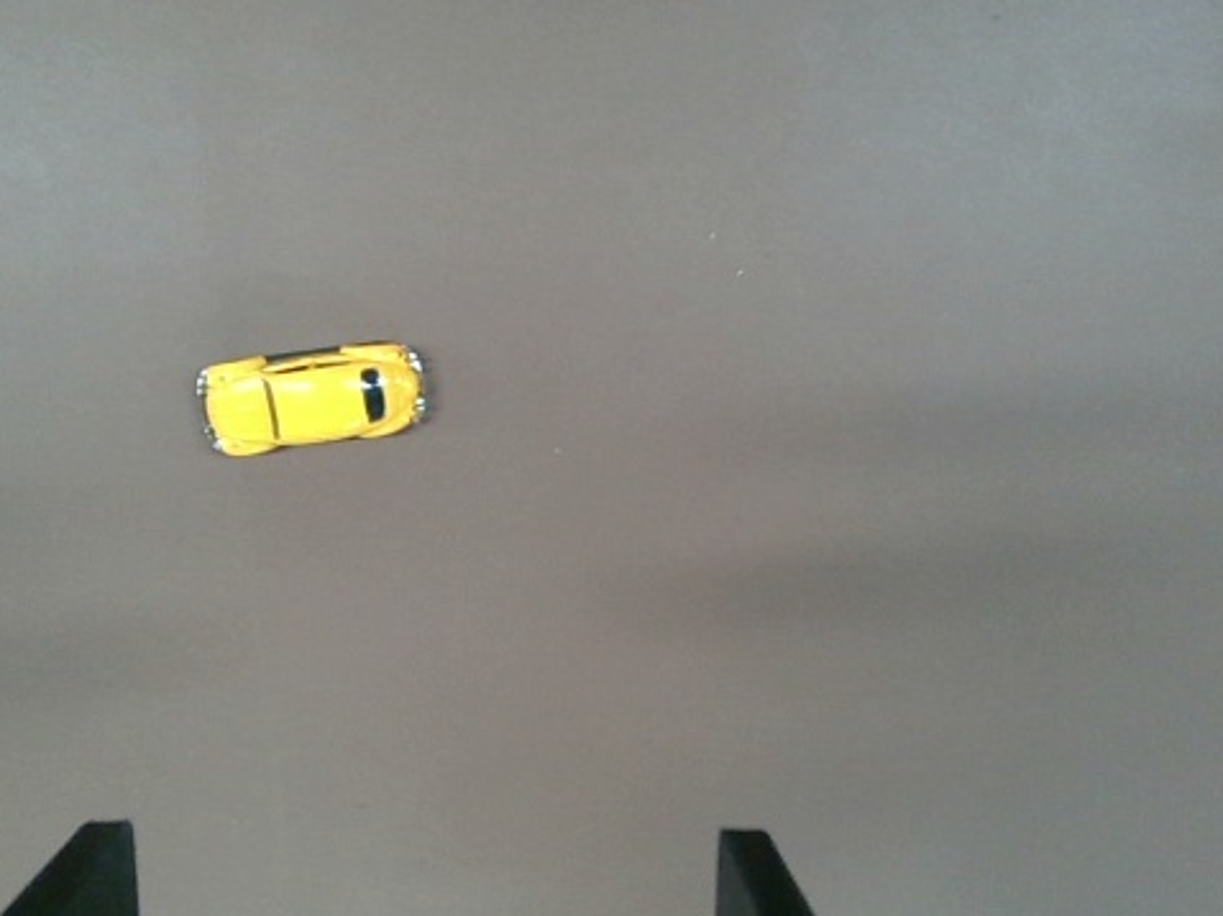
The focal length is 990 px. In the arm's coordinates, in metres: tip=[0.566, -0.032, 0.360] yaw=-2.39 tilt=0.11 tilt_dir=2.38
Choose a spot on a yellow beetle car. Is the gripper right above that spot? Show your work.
Yellow beetle car: pixel (269, 402)
Going straight down, the gripper lands at: (467, 452)
Error right in the image ≈ -0.094 m
Error up in the image ≈ 0.031 m
Image right, in the arm's axes = (cos(yaw), sin(yaw)) = (cos(-2.39), sin(-2.39)) = (-0.731, -0.683)
Image up, in the arm's axes = (-sin(yaw), cos(yaw)) = (0.683, -0.731)
Move = error right * image right + error up * image up = -0.094 * (-0.731, -0.683) + 0.031 * (0.683, -0.731) = (0.090, 0.042) m
Goal = tip + move = (0.566, -0.032) + (0.090, 0.042) = (0.656, 0.010) m
Distance to move = sqrt(0.090^2 + 0.042^2) = 0.099 m
Lined up (within 0.02 m)? 0.099 >= 0.02, so no
